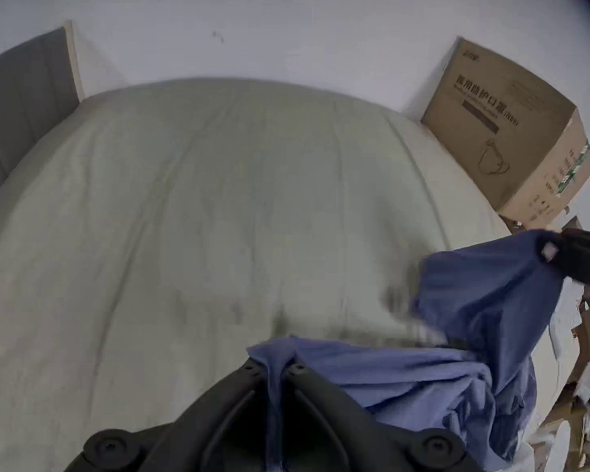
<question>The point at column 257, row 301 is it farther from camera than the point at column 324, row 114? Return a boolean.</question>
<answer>False</answer>
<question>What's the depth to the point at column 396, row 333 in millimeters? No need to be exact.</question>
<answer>241 mm.</answer>
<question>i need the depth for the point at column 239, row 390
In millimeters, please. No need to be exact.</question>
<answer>70 mm.</answer>
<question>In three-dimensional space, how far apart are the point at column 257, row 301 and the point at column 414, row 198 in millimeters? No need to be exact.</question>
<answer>373 mm.</answer>
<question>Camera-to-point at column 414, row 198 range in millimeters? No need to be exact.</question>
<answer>426 mm.</answer>
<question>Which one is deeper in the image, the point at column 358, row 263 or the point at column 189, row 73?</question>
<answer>The point at column 189, row 73.</answer>
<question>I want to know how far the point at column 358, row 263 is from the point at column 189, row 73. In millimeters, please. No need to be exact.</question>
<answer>883 mm.</answer>
